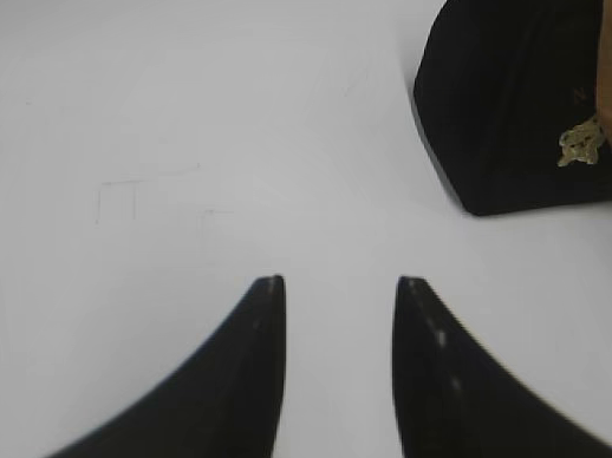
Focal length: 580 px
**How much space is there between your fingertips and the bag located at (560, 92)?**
12.8 in

